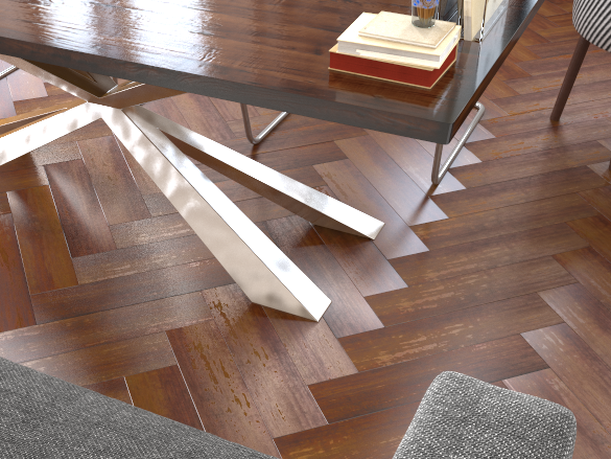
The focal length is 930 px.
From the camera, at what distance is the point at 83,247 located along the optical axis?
2654 mm

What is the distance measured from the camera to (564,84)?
3298 mm

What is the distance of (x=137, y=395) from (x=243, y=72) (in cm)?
81

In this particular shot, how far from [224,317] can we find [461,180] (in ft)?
3.32

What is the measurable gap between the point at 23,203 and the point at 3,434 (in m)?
1.45

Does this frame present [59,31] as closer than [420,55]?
No

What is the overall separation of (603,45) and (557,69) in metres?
0.84

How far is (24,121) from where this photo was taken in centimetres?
292

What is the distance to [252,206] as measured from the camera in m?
2.86

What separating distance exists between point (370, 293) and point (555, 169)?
3.06 ft

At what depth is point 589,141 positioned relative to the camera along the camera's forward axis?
128 inches

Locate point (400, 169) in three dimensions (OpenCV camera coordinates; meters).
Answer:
(0.31, -0.19, 3.06)

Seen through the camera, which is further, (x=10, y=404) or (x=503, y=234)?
(x=503, y=234)

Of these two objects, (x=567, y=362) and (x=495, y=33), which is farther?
(x=567, y=362)

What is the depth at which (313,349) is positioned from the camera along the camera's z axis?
2.30 meters

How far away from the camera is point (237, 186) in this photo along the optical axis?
9.69 ft

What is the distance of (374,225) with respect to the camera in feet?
9.06

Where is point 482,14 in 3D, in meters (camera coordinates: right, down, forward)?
(0.38, -0.47, 2.06)

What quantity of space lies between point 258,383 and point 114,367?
36 cm

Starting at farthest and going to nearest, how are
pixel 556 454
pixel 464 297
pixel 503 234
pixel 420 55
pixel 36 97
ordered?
pixel 36 97 > pixel 503 234 > pixel 464 297 > pixel 420 55 > pixel 556 454

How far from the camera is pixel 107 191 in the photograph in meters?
2.91

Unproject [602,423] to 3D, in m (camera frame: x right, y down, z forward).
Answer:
(0.66, 0.43, 2.12)

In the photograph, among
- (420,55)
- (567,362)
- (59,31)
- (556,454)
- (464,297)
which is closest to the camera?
(556,454)
